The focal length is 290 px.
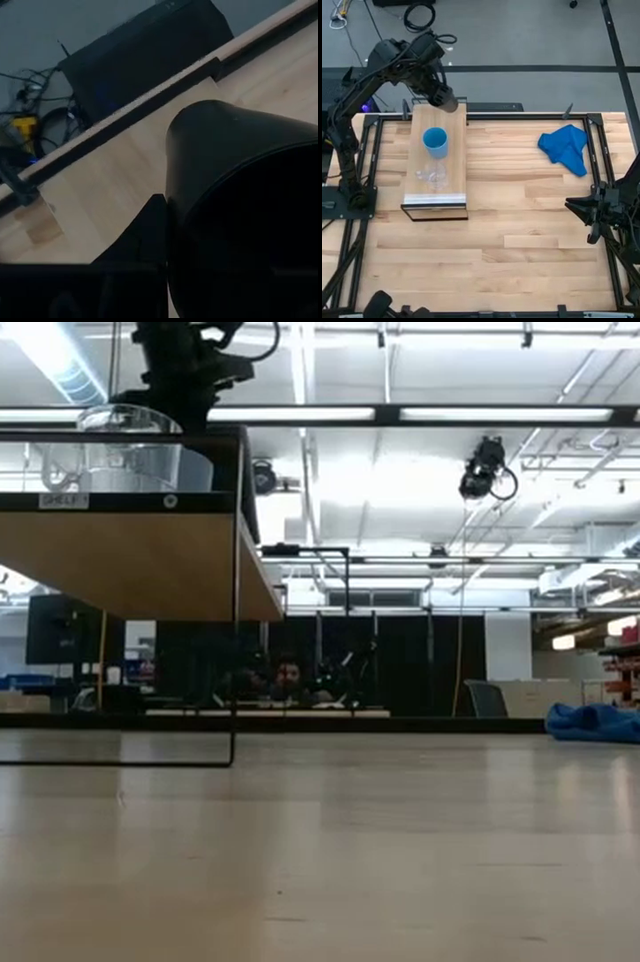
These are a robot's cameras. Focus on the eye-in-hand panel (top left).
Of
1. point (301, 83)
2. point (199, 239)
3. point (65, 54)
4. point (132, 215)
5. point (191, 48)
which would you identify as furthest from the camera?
point (65, 54)

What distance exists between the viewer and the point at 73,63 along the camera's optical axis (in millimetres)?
782

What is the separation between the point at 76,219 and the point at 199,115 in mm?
159

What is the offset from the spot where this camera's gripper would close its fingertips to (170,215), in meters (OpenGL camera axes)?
(-0.001, 0.002, 0.020)

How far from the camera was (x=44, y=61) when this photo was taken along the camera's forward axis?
124.9 cm

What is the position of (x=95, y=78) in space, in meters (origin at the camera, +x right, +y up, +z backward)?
(-0.174, 0.218, -0.776)

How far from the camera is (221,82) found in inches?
16.78

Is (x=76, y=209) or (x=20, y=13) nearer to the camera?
(x=76, y=209)

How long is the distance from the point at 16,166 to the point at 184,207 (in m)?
0.385

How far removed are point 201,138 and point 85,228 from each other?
0.178 metres

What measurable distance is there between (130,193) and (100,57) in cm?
62.0

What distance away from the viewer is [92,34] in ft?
4.145

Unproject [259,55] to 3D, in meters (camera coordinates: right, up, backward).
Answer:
(0.148, 0.153, -0.431)

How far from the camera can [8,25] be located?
1.261 metres

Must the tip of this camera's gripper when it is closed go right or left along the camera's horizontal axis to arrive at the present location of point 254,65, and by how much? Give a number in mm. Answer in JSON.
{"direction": "right", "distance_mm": 136}

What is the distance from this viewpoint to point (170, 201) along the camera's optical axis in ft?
0.323

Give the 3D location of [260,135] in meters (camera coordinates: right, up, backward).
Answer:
(0.032, 0.007, -0.091)

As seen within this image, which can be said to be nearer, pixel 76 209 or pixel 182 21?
pixel 76 209

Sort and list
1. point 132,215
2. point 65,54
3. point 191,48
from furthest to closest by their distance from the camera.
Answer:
point 65,54 → point 191,48 → point 132,215

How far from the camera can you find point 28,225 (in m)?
0.405

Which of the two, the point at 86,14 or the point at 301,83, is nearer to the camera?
the point at 301,83

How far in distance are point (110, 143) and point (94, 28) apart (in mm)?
1175

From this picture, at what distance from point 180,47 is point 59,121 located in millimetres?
661

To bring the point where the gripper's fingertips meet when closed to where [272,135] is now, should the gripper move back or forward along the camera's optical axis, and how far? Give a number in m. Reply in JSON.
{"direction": "back", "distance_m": 0.022}

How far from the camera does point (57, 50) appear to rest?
1.254 m

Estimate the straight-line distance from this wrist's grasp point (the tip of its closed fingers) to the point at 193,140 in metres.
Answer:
0.036

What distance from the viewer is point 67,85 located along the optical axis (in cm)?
123.5
